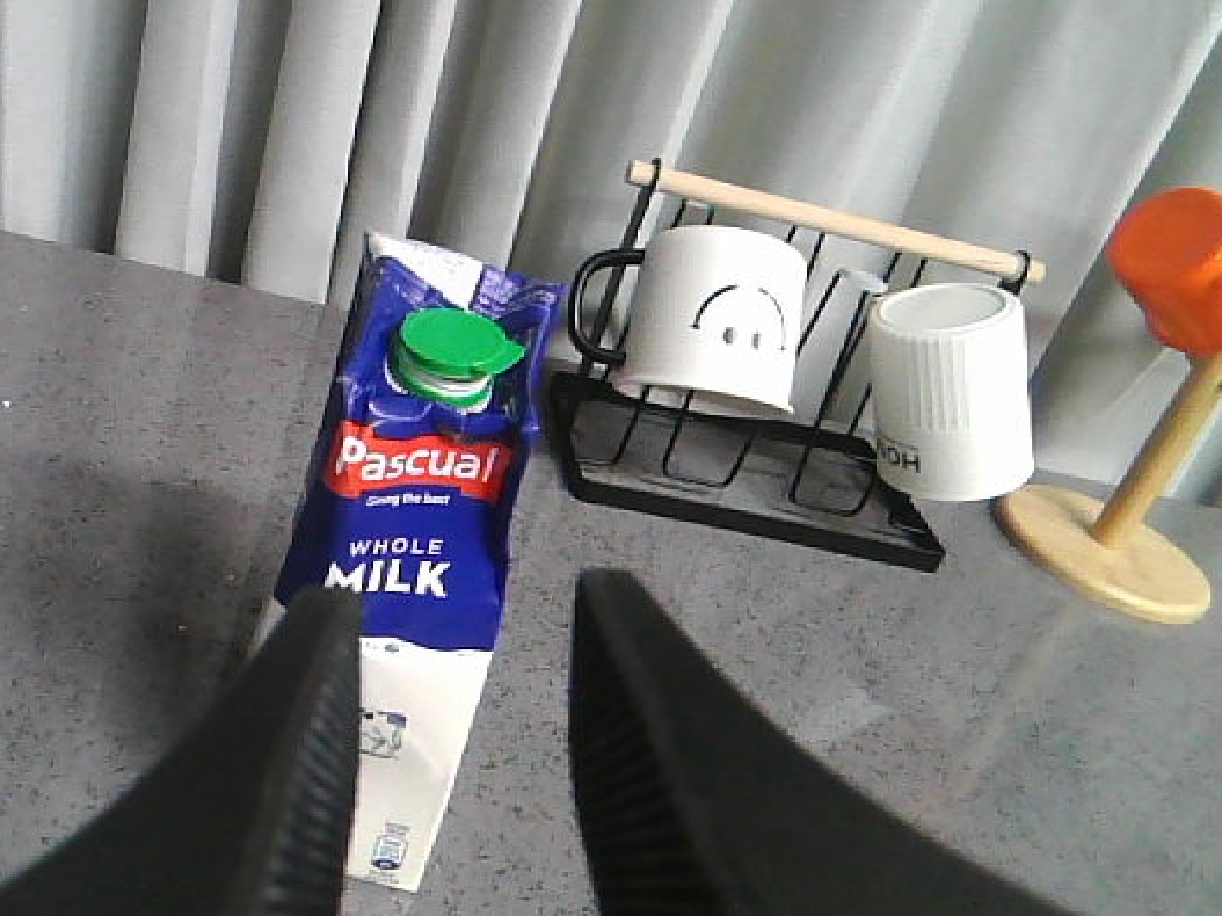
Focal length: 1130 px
- the cup near (949, 362) actual length: 11.8 centimeters
